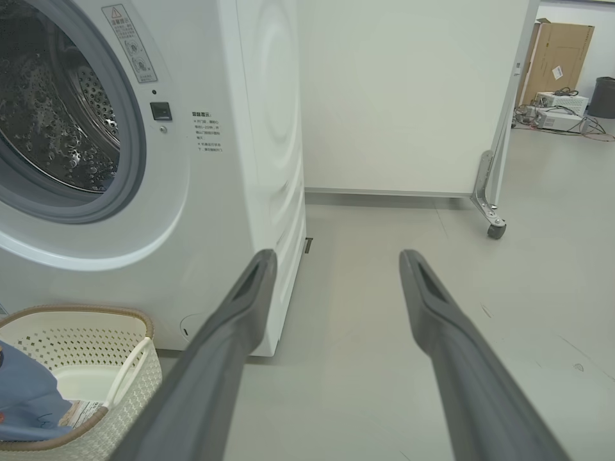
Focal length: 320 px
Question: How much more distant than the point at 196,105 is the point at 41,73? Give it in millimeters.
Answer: 252 mm

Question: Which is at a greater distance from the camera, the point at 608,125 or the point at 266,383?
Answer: The point at 608,125

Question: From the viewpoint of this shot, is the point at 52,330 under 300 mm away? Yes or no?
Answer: No

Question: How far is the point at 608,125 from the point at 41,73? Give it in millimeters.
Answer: 3083 mm

